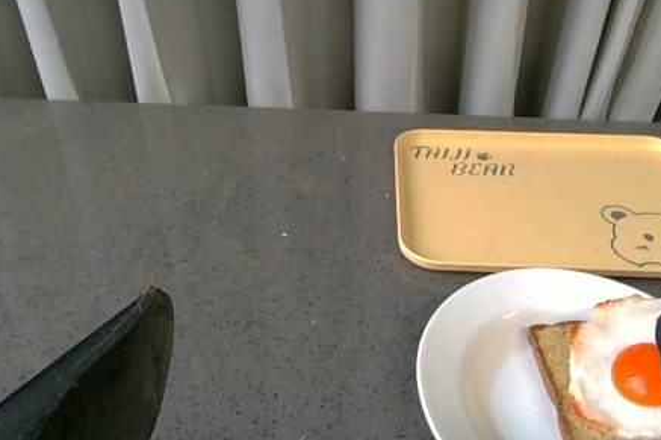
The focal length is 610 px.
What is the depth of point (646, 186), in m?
0.591
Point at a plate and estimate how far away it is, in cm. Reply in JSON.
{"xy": [489, 413], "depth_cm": 36.9}
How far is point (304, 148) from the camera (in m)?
0.662
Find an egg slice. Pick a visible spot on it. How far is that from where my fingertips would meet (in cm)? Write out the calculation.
Where the fingertips would meet: pixel (409, 311), depth: about 10.2 cm
Egg slice: pixel (617, 380), depth: about 32.6 cm
Forward = object depth - fingertip depth = 32.6 - 10.2 = 22.4 cm
Right of the fingertips: about 13.3 cm
Down from the fingertips: about 8.5 cm
Distance = sqrt(forward^2 + right^2 + down^2) = sqrt(22.4^2 + 13.3^2 + 8.5^2) = 27.4 cm
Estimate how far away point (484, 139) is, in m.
0.663
